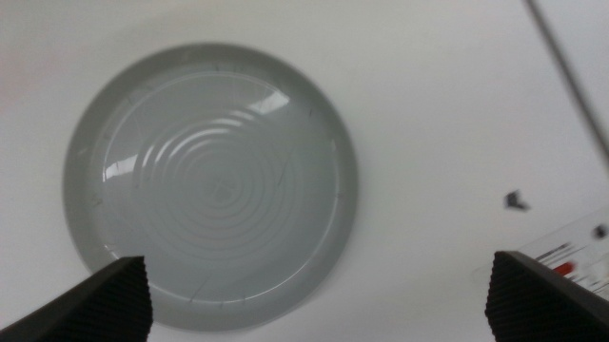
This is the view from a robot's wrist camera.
Compared with the fingertips, the scratched white bowl @ (210, 177) sits off to the side by 67 mm to the left.
Counting only the direction the gripper points, the scratched white bowl @ (210, 177) is ahead of the jaw tips by 162 mm.
